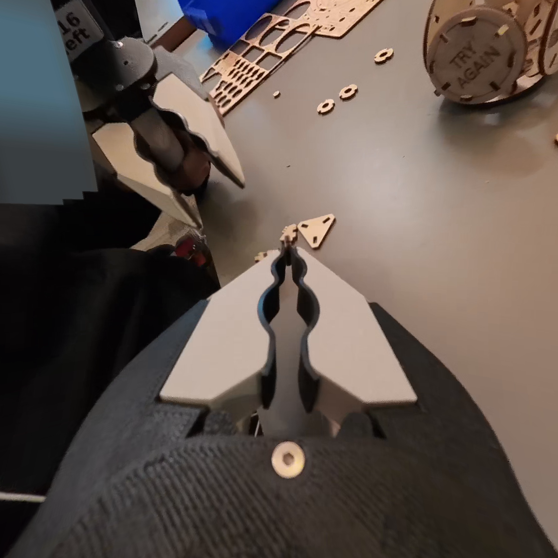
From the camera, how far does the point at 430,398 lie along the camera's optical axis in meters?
0.06

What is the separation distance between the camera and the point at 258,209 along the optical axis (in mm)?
244

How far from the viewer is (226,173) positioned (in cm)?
17.7

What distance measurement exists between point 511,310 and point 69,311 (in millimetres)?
284

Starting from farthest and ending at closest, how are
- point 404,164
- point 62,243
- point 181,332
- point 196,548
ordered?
point 62,243 > point 404,164 > point 181,332 > point 196,548

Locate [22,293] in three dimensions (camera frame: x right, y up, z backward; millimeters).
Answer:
(-177, -9, -196)

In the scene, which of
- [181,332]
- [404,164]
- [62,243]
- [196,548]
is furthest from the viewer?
[62,243]

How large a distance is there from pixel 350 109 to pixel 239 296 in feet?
0.76

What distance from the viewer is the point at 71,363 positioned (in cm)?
19.2

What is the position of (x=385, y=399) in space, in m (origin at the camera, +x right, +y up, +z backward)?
(0.026, -0.029, -0.064)

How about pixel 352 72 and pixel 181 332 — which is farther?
pixel 352 72

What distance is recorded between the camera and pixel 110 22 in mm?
1653

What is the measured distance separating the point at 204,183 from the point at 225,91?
0.19 m

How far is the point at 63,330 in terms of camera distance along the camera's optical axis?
0.669ft

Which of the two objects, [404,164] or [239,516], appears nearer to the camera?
[239,516]

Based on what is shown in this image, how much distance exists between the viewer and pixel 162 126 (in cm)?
21.7

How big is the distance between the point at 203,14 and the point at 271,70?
217 mm

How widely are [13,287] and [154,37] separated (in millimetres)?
766

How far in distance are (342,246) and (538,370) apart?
116 mm

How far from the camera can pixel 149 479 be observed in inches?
1.93

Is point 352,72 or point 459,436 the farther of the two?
point 352,72

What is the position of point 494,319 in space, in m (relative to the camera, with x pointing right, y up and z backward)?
(0.103, -0.019, -0.125)

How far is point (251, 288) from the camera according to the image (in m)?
0.10
